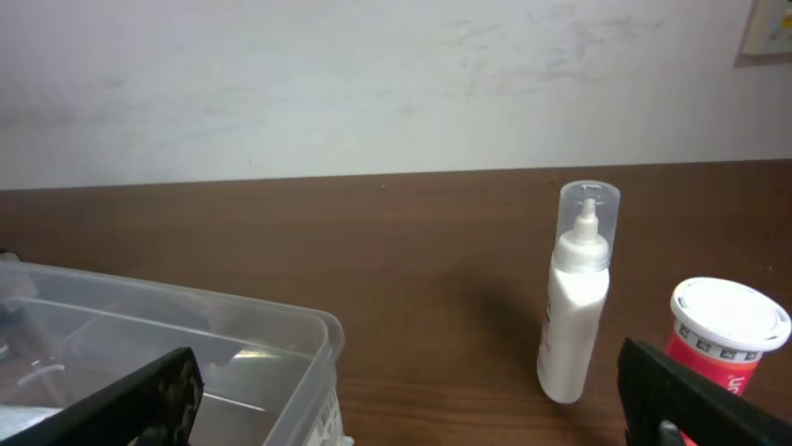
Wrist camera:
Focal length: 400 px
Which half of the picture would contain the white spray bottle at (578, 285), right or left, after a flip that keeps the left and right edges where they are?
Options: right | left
right
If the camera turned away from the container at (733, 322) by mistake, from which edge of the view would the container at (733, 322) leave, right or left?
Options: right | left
right
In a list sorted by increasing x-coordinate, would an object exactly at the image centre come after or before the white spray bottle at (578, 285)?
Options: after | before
before
